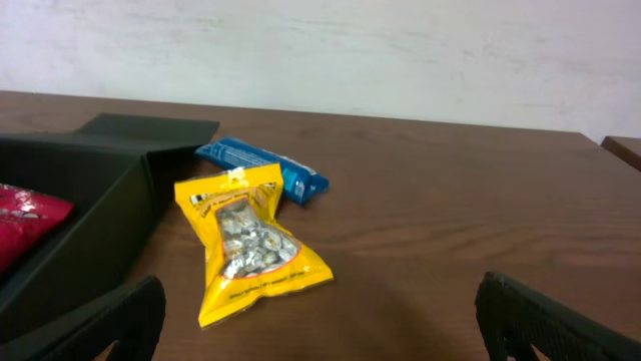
distance, fingertips to the dark blue snack packet seen at (230, 153) = 0.334m
fingers to the yellow bag seen at (261, 264) forward along the tool axis = 0.144m
the red bag seen at (32, 212) approach depth from fingertips = 0.188m
the red bag seen at (32, 212) lateral side vs the fingertips = left
the yellow bag seen at (261, 264) L-R distance from jaws = left by 0.047m
